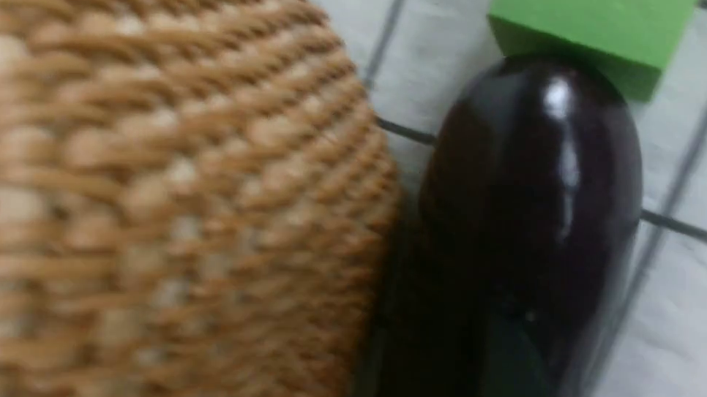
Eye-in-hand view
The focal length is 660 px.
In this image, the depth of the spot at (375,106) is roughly 15.8 cm.
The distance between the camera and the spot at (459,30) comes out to 15.2 cm.
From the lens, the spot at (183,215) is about 8.2 cm away.
